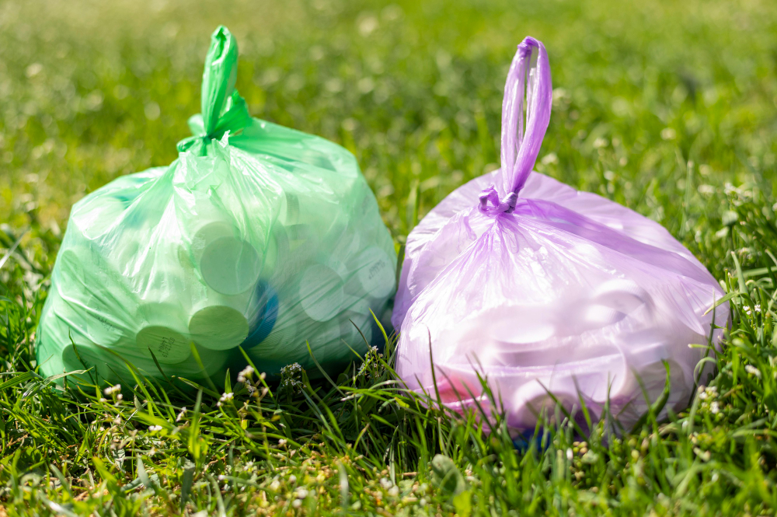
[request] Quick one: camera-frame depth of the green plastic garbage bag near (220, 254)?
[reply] ~681 millimeters.
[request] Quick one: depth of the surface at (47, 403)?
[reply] ~717 millimeters.
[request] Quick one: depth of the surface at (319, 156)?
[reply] ~812 millimeters.
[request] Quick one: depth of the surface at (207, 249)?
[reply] ~678 millimeters.
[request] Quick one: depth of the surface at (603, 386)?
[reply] ~631 millimeters.
